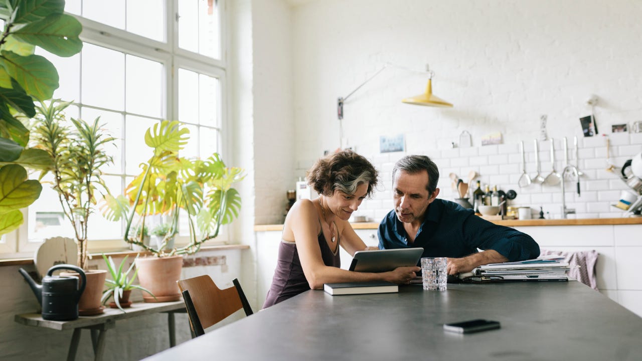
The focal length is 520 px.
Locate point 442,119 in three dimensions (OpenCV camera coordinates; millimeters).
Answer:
(1175, -591, 5055)

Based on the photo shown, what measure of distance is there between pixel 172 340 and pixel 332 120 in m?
2.90

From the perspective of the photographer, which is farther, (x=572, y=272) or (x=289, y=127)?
(x=289, y=127)

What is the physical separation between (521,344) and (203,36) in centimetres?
465

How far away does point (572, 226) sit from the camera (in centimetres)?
370

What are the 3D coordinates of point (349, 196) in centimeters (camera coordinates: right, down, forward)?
(13, 7, 233)

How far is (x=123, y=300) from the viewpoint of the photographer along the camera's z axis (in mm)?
3223

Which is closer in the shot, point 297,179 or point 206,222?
point 206,222

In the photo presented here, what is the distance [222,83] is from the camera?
204 inches

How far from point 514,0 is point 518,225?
88.8 inches

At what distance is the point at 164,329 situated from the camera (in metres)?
4.03

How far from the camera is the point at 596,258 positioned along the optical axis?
3545 mm

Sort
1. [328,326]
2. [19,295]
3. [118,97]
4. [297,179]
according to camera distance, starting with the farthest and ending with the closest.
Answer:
[297,179]
[118,97]
[19,295]
[328,326]

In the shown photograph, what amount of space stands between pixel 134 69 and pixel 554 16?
368 cm

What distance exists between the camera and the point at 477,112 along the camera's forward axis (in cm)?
491

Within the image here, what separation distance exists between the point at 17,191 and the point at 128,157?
1724 millimetres

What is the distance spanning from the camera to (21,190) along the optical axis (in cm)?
239

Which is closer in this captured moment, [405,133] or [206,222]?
[206,222]

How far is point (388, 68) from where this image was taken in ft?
17.7

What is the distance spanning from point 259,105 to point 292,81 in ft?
2.59

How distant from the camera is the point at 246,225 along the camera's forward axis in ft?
16.7

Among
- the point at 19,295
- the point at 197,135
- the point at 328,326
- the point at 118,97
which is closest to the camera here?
the point at 328,326

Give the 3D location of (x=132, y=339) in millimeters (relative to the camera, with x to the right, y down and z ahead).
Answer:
(-1357, 1144, 3756)
